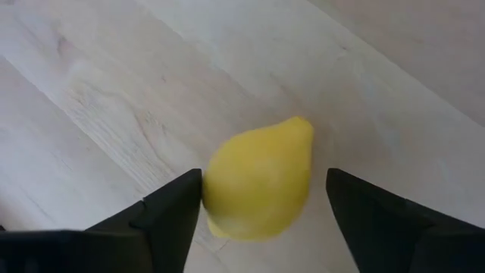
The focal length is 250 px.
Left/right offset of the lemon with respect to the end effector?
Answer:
It's 0.4 centimeters left.
